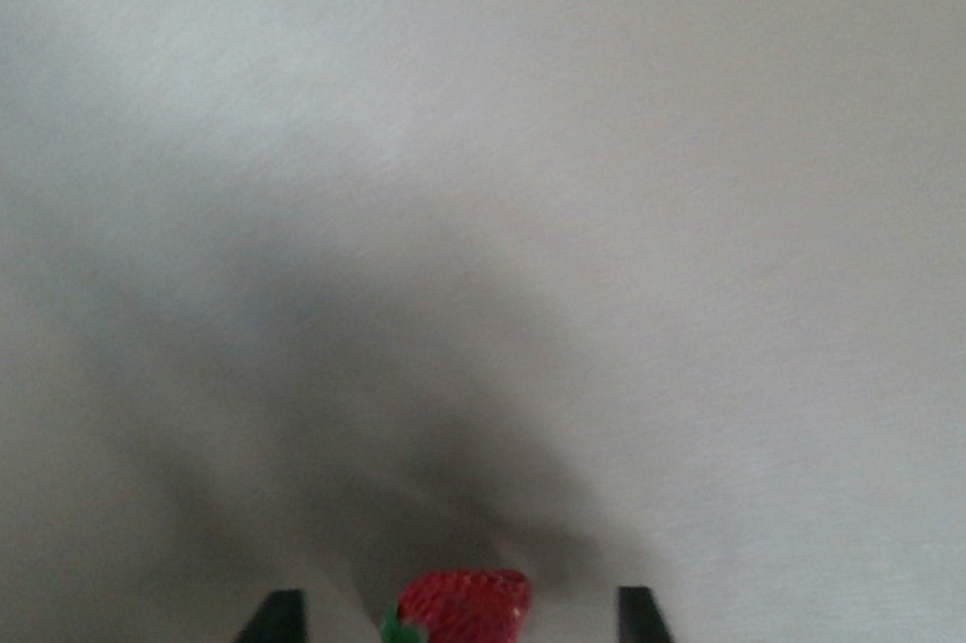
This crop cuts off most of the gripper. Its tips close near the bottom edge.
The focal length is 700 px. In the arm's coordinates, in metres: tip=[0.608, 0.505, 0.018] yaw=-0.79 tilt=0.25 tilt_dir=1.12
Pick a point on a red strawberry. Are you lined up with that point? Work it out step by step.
Red strawberry: at (453, 625)
Spot straight below the gripper: (461, 613)
Offset right in the picture ≈ -0.001 m
Offset up in the picture ≈ -0.001 m
Picture right, in the arm's axes = (cos(yaw), sin(yaw)) = (cos(-0.79), sin(-0.79)) = (0.704, -0.710)
Picture up, in the arm's axes = (-sin(yaw), cos(yaw)) = (0.710, 0.704)
Move = offset right · picture right + offset up · picture up = -0.001 · (0.704, -0.710) + (-0.001) · (0.710, 0.704) = (-0.001, 0.000) m
New position = tip + move = (0.608, 0.505) + (-0.001, 0.000) = (0.607, 0.505) m
Length of the move = √((-0.001)² + 0.000²) = 0.001 m
Lined up (within 0.02 m)? 0.001 < 0.02, so yes
